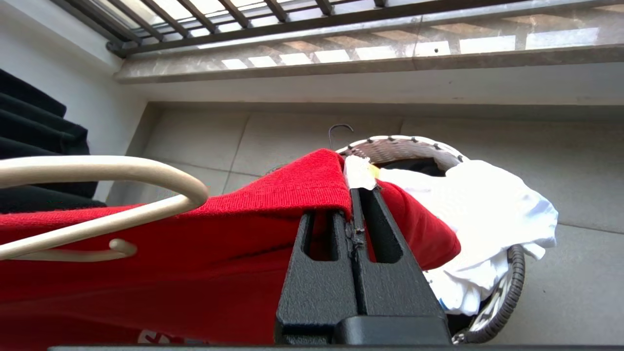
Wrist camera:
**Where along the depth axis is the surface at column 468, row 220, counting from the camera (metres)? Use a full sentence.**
The z-distance from the camera to the surface at column 468, row 220 is 0.446 metres.

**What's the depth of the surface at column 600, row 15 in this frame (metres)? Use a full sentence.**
Measured from the camera, the surface at column 600, row 15 is 0.514 metres away.

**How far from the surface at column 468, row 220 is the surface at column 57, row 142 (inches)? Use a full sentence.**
From the surface at column 57, row 142 to the surface at column 468, row 220 it is 30.7 inches.

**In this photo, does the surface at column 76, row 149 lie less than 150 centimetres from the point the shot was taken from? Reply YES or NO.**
YES

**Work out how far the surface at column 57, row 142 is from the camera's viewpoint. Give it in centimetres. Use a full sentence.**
Along the camera's viewing axis, the surface at column 57, row 142 is 63.3 centimetres out.

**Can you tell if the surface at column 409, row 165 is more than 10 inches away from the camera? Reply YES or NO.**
YES

